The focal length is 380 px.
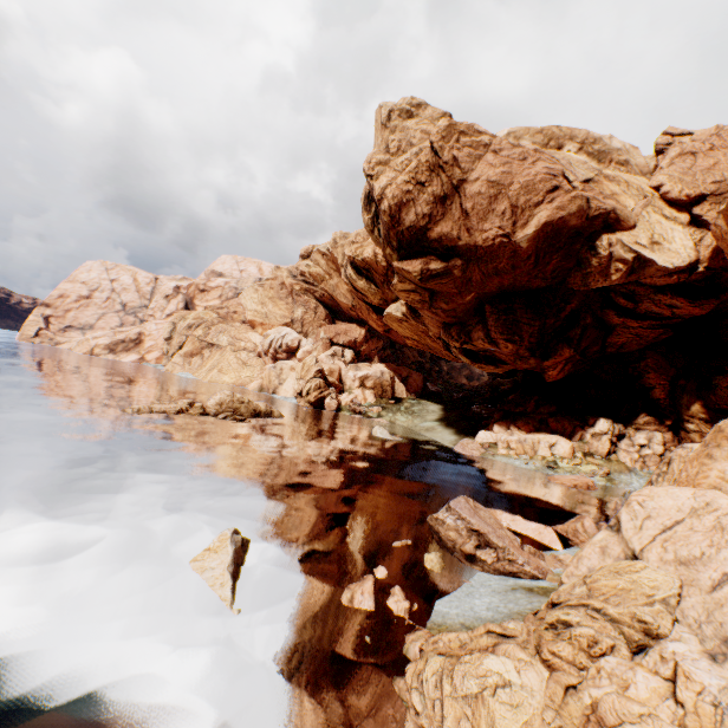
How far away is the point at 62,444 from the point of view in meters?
22.7

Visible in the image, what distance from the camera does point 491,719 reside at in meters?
6.72

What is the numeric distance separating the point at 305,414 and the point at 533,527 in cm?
3645

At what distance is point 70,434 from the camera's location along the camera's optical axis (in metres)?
25.1

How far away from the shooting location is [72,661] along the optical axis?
8414mm

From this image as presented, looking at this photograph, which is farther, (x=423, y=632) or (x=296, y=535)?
(x=296, y=535)

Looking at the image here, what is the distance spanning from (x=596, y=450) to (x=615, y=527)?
132ft

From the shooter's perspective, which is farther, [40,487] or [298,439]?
[298,439]

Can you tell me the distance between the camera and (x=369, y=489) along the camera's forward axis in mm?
24126

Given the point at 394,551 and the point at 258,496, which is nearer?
the point at 394,551

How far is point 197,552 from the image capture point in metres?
13.6

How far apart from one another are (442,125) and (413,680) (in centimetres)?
3992

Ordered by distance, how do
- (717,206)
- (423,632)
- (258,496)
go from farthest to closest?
(717,206) > (258,496) > (423,632)

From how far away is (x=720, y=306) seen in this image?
136 feet

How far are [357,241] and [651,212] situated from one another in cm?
3976

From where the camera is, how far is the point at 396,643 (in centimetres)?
1071

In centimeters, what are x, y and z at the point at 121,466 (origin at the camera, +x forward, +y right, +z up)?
(2078, -1335, -561)

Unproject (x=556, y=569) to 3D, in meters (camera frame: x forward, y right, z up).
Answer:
(16.35, 8.30, -8.86)

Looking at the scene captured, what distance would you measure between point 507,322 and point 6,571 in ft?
138

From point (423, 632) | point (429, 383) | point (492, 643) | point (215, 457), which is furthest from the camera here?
point (429, 383)

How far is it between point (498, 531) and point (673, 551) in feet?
31.2

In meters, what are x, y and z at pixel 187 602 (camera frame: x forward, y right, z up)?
(10.96, -5.12, -6.90)

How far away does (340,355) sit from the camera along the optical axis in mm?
71812
